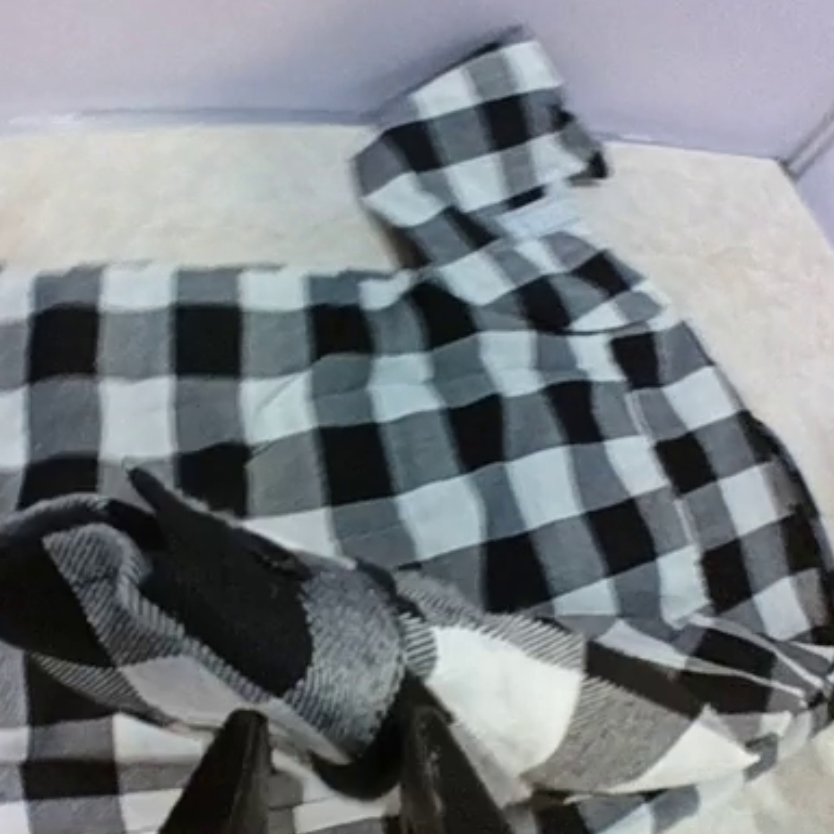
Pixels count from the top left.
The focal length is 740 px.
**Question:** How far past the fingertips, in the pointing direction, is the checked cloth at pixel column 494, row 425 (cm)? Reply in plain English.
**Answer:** Measured along the approach axis, the fingertips are short of the checked cloth at pixel column 494, row 425 by 28.4 cm.

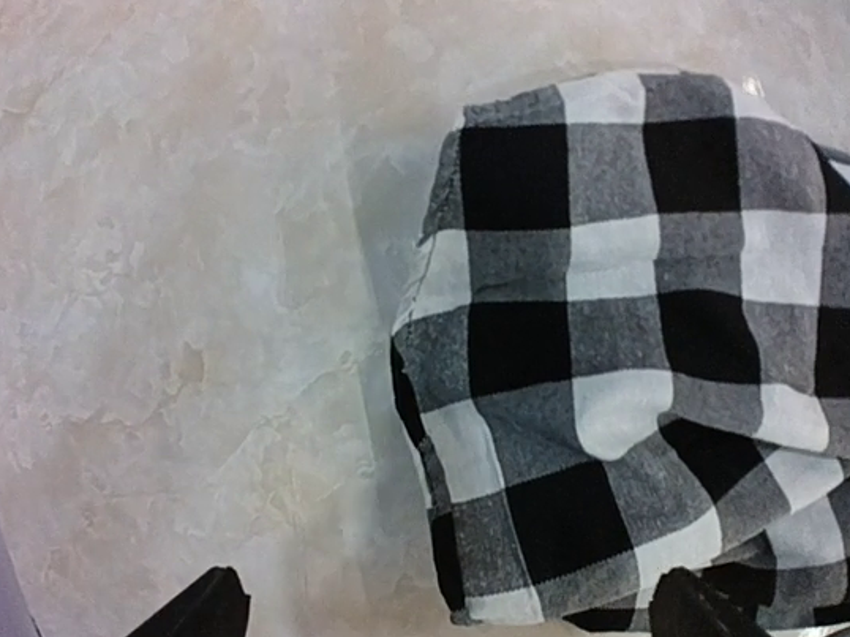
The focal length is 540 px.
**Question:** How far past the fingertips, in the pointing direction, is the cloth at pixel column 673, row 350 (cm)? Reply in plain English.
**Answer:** Measured along the approach axis, the fingertips are short of the cloth at pixel column 673, row 350 by 10.9 cm.

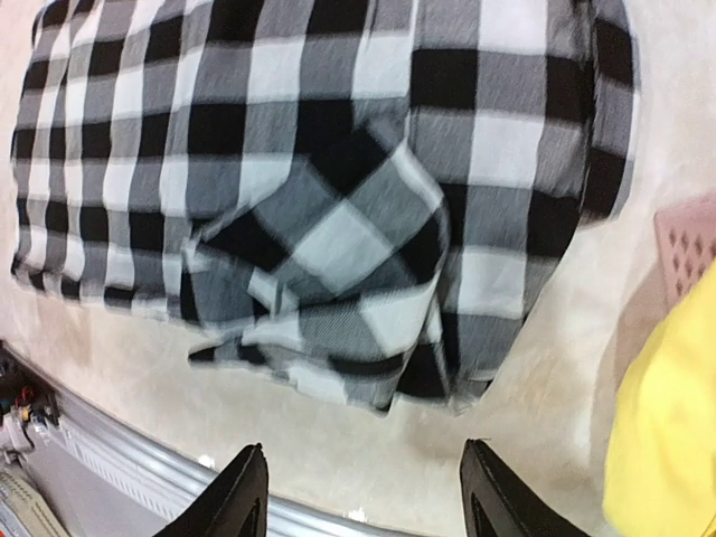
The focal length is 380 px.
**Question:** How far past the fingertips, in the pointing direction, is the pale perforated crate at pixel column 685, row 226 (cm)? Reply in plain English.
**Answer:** Measured along the approach axis, the fingertips are short of the pale perforated crate at pixel column 685, row 226 by 8.2 cm.

